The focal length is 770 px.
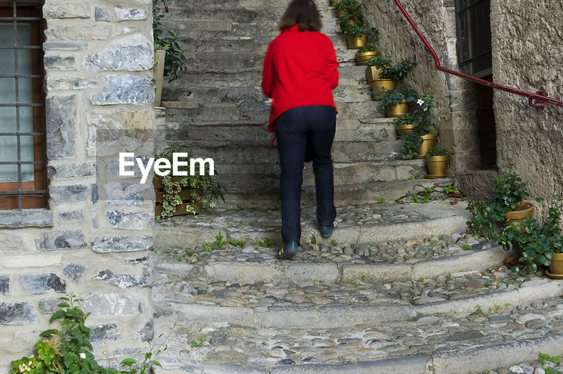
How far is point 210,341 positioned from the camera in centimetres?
394

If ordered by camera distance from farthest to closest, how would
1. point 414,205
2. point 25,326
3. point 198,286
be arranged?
1. point 414,205
2. point 198,286
3. point 25,326

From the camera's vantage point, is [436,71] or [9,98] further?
[436,71]

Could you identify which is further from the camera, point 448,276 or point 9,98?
point 448,276

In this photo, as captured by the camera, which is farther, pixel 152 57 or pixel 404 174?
pixel 404 174

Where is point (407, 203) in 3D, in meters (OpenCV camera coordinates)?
(0.93, 0.12, 5.76)

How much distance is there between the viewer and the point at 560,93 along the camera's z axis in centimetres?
466

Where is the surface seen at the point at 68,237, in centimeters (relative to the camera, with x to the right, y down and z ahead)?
(-99, 24, 356)

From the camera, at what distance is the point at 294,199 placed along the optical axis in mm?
4667

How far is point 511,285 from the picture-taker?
14.7 feet

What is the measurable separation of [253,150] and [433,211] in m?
1.56

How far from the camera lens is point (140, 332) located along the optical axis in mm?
3642

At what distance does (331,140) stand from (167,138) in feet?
6.23

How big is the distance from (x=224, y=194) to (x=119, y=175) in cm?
227

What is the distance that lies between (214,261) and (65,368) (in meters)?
1.47

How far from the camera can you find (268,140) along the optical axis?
20.8 ft

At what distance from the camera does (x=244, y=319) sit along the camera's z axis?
4151mm

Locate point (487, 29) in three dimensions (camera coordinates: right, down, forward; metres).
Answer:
(1.56, -1.20, 5.91)

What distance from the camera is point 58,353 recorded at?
3.50 metres

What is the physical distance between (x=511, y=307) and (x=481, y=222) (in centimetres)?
88

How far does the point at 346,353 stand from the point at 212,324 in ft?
2.41

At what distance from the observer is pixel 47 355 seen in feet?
11.3

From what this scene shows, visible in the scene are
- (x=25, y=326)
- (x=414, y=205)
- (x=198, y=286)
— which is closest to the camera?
(x=25, y=326)
